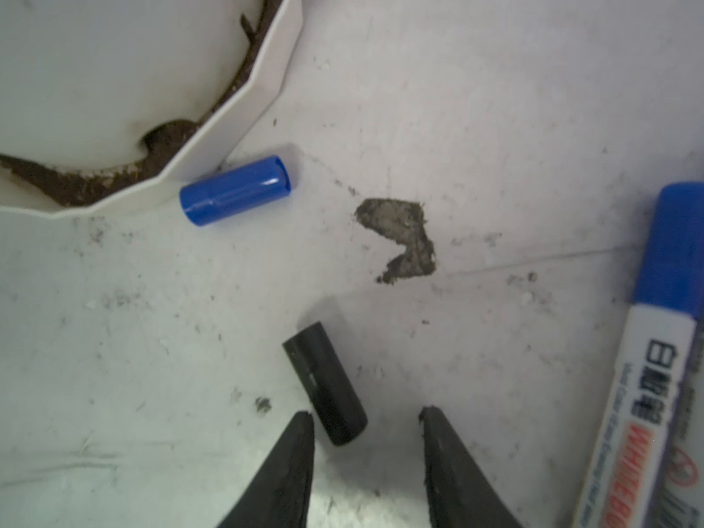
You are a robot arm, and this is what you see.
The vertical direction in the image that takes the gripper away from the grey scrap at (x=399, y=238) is down.
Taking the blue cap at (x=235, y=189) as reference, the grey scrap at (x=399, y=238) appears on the right side in the photo.
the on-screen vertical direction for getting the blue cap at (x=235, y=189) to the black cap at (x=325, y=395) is down
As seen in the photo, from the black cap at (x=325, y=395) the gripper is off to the right.
